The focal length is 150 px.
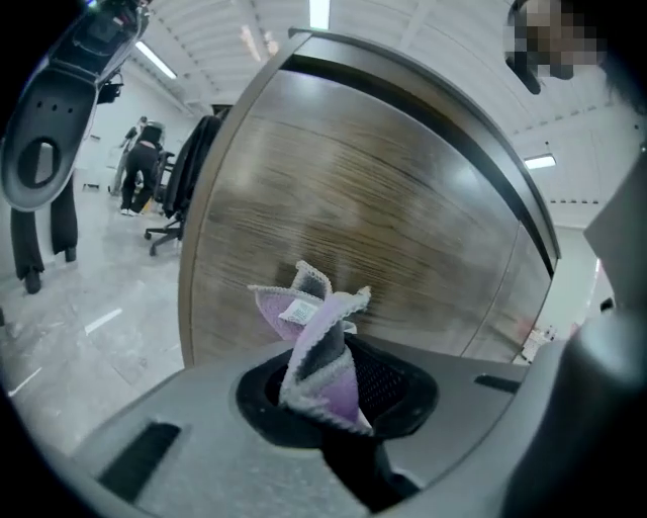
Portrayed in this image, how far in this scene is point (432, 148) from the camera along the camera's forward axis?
199 millimetres

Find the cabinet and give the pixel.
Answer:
[384, 224]

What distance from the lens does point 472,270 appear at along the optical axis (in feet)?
0.750

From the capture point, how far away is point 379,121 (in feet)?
0.622

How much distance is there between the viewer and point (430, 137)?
196mm

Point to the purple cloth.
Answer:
(321, 349)

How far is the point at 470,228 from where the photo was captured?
21.9 cm

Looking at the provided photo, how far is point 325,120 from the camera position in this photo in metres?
0.183
